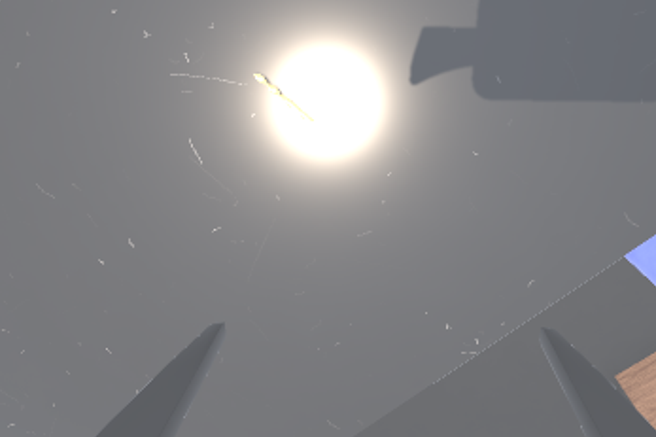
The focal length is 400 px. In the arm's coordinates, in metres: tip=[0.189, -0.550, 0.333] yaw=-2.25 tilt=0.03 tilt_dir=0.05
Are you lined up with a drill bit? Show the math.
Drill bit: pixel (284, 99)
Where the gripper would land: (389, 131)
Error right in the picture ≈ -0.087 m
Error up in the picture ≈ 0.026 m
Picture right, in the arm's axes = (cos(yaw), sin(yaw)) = (cos(-2.25), sin(-2.25)) = (-0.628, -0.778)
Picture up, in the arm's axes = (-sin(yaw), cos(yaw)) = (0.778, -0.628)
Move = error right · picture right + error up · picture up = -0.087 · (-0.628, -0.778) + 0.026 · (0.778, -0.628) = (0.075, 0.051) m
New position = tip + move = (0.189, -0.550) + (0.075, 0.051) = (0.264, -0.499) m
Distance to move = √(0.075² + 0.051²) = 0.091 m
Lined up (within 0.02 m)? 0.091 ≥ 0.02, so no
